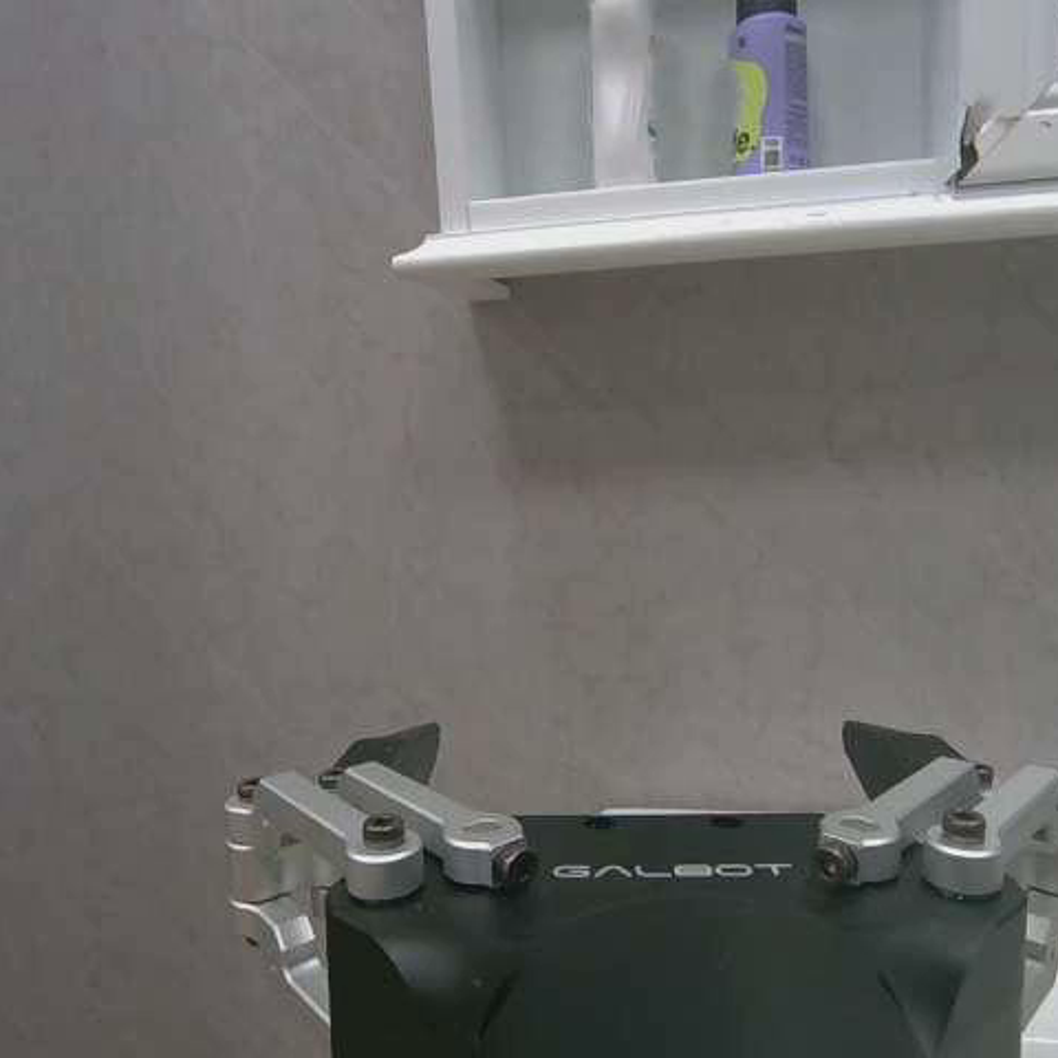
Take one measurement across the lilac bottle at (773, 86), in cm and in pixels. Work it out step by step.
True size ≈ 3.9 cm
Edge pixels: (738, 88), (806, 85)
Size in the image = √((806 − 738)² + (88 − 85)²) = 68 px
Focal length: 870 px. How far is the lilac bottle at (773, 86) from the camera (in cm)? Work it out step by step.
Depth = focal length × true size / size in the image = 870 × 3.9 / 68 = 49.9 cm
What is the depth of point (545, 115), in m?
0.55
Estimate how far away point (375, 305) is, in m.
0.59
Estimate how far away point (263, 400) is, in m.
0.62
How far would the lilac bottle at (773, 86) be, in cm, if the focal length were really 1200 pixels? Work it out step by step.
Depth = focal length × true size / size in the image = 1200 × 3.9 / 68 = 68.8 cm
